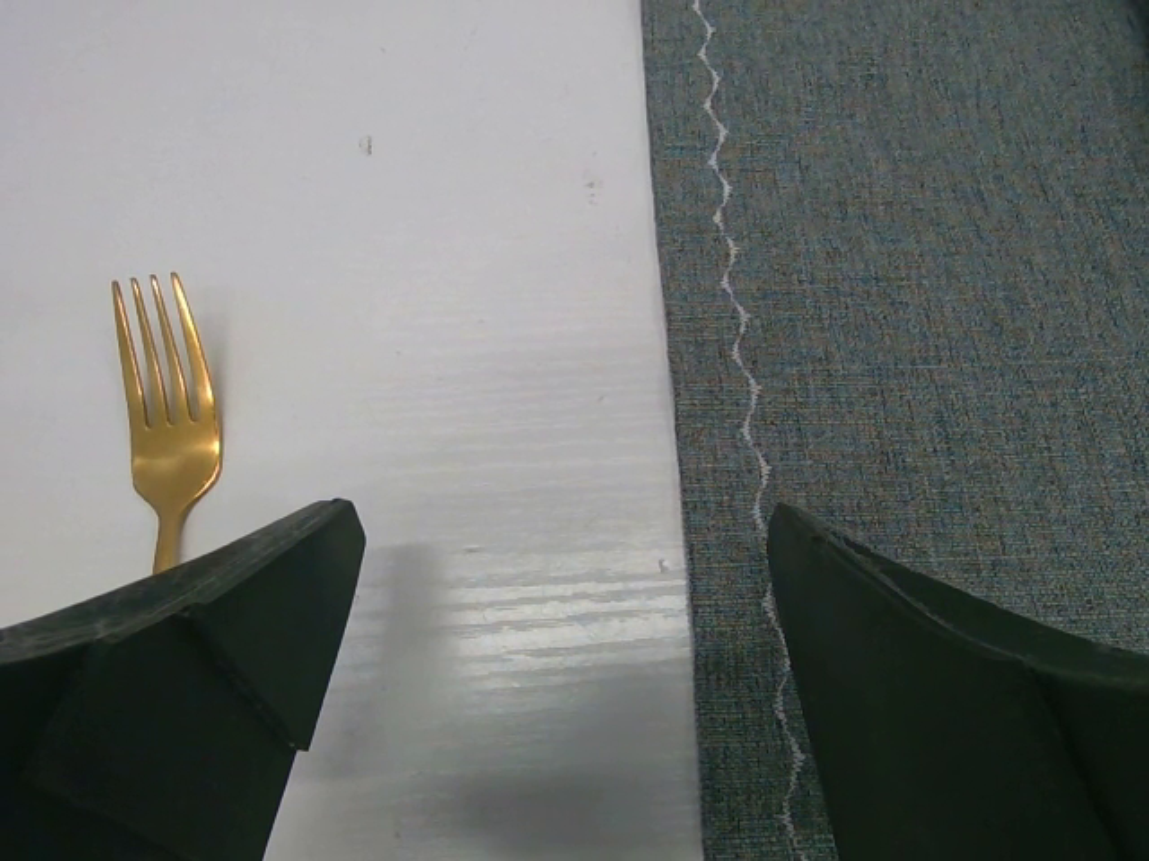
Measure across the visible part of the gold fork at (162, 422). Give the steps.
Physical span ≈ 2.4 cm
Opposite edges: (130, 426), (219, 417)
Span in the image = √((219 - 130)² + (426 - 417)²) = 89 px
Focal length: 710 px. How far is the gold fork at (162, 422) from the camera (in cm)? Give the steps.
Depth = focal length · physical span / span in the image = 710 · 2.4 / 89 = 19.1 cm
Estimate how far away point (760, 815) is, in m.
0.16
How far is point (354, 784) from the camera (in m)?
0.16
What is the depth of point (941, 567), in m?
0.17
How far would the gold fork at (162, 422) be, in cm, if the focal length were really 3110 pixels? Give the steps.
Depth = focal length · physical span / span in the image = 3110 · 2.4 / 89 = 83.9 cm
